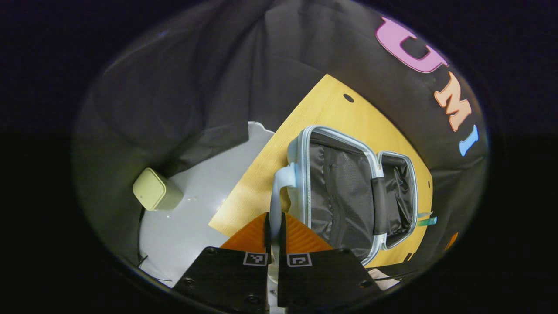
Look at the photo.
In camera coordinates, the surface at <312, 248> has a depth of eight centimetres.
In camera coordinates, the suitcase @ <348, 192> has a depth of twenty-three centimetres.
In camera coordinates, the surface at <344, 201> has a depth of twenty-two centimetres.
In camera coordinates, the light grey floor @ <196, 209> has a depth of sixty-eight centimetres.
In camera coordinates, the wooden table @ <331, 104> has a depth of forty centimetres.
